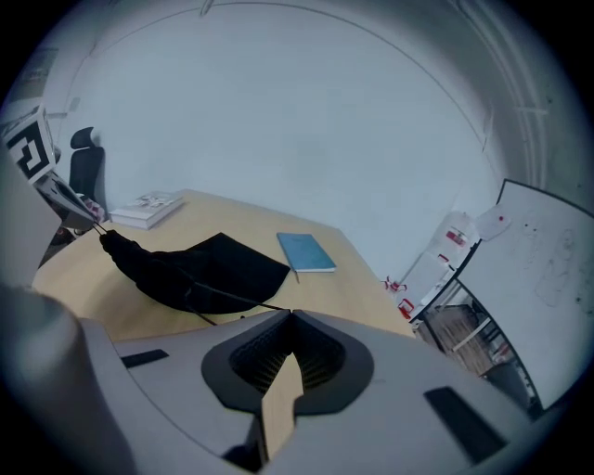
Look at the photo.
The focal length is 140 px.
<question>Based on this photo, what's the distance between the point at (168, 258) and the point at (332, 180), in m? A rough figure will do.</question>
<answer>0.79</answer>
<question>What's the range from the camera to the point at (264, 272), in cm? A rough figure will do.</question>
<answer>33</answer>
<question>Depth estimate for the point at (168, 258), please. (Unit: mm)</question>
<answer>258</answer>
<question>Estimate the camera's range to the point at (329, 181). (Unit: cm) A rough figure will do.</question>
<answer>74</answer>
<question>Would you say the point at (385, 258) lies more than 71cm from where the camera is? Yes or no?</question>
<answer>Yes</answer>
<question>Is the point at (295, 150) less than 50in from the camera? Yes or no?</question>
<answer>Yes</answer>
